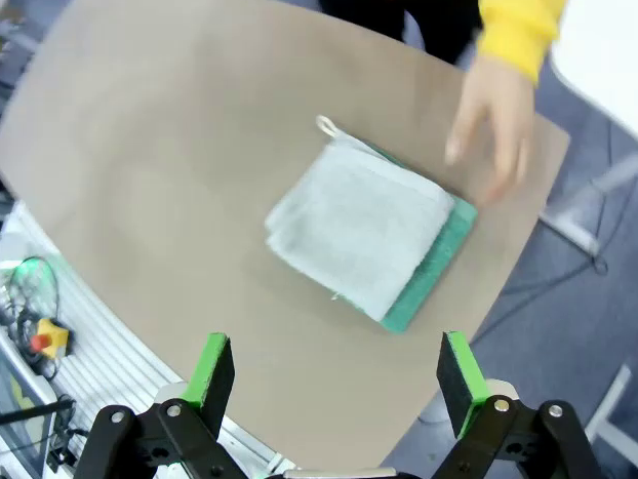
<question>Depth reading at the spot at pixel 164,82?</question>
<answer>About 58.9 cm from the camera.</answer>
<question>Depth reading at the spot at pixel 277,135?</question>
<answer>About 52.5 cm from the camera.</answer>
<question>Depth reading at the spot at pixel 178,348?</question>
<answer>About 52.0 cm from the camera.</answer>
<question>Depth reading at the spot at pixel 231,144?</question>
<answer>About 54.0 cm from the camera.</answer>
<question>Depth reading at the spot at pixel 272,51?</question>
<answer>About 54.6 cm from the camera.</answer>
